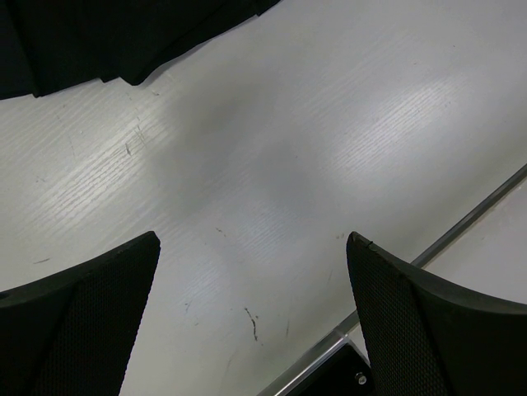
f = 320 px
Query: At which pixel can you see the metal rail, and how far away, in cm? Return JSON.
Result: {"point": [461, 227], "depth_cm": 35.7}
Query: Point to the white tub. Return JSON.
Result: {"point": null}
